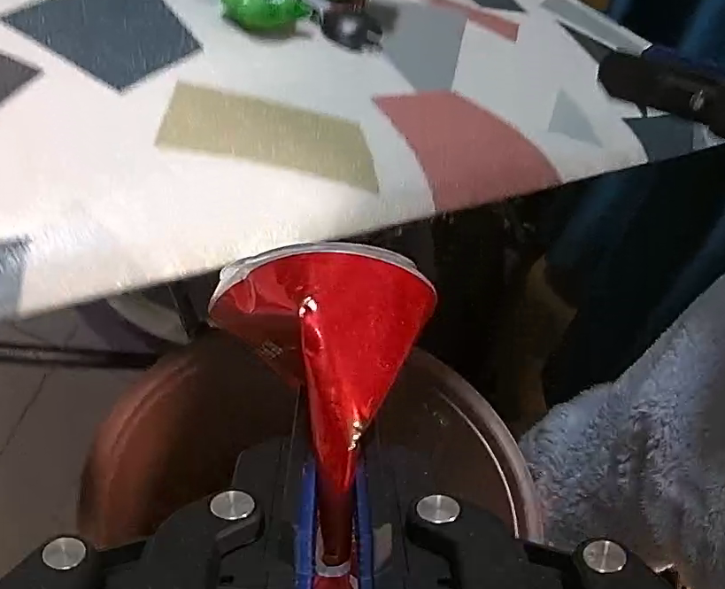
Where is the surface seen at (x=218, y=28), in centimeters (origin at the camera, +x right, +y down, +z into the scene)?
(-7.7, -14.3, 26.2)

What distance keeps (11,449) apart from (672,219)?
2.710ft

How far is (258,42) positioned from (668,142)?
0.933 ft

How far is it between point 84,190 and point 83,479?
0.535ft

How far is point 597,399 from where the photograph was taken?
1.330 feet

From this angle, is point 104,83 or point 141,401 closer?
point 104,83

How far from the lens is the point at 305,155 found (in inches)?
8.13

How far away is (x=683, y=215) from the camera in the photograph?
0.533 metres

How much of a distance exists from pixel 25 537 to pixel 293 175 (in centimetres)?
55.5

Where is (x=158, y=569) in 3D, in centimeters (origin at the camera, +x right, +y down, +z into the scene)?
(-2.7, 3.8, 6.4)

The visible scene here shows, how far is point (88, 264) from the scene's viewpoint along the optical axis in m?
0.154

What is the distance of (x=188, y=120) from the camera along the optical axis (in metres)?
0.202

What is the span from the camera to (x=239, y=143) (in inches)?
7.92

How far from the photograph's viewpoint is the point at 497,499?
330 millimetres

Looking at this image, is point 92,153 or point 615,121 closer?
point 92,153

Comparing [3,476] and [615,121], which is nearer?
[615,121]

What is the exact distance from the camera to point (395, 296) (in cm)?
11.2

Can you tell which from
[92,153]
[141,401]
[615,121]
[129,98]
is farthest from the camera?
[615,121]

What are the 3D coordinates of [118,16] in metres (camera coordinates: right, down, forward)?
(-0.133, -0.152, 0.250)

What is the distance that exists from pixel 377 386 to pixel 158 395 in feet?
0.761

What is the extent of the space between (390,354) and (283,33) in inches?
9.21

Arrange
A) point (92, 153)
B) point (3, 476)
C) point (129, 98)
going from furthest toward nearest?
point (3, 476) > point (129, 98) > point (92, 153)

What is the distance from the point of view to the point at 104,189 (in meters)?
0.168
